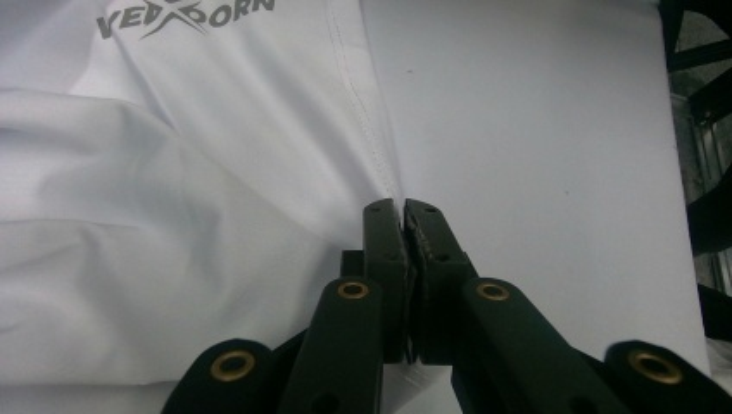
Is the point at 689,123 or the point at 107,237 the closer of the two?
the point at 107,237

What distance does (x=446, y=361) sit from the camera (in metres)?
0.08

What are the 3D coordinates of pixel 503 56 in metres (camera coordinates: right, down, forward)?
(0.060, -0.066, 0.163)

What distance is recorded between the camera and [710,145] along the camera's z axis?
1.06m

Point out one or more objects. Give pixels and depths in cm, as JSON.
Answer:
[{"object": "grey printed logo", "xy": [185, 16], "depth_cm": 13.5}]

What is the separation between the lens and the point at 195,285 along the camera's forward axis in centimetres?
9.4

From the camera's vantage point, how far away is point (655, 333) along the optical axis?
128 mm

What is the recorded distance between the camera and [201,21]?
0.438 feet

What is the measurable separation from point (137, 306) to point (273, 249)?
35 mm

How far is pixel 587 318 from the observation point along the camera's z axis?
12.5cm

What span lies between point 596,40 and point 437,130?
0.340ft

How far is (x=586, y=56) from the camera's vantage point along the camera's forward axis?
173 millimetres

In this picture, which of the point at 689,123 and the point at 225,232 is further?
the point at 689,123

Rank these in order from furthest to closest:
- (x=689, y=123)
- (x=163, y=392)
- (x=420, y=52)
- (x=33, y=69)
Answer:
(x=689, y=123)
(x=420, y=52)
(x=33, y=69)
(x=163, y=392)

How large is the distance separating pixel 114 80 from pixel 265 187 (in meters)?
0.06

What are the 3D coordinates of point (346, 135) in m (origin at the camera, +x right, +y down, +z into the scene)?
(-0.006, -0.023, 0.119)

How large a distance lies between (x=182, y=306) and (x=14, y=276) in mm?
37

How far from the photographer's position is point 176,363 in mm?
87
